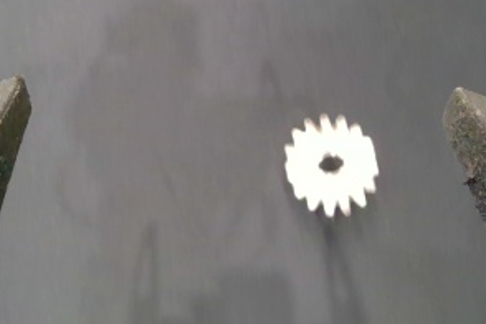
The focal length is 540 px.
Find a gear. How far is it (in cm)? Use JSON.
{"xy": [331, 157], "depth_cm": 30.8}
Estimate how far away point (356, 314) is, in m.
0.305
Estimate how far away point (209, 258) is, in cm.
31.9
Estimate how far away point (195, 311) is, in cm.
31.2
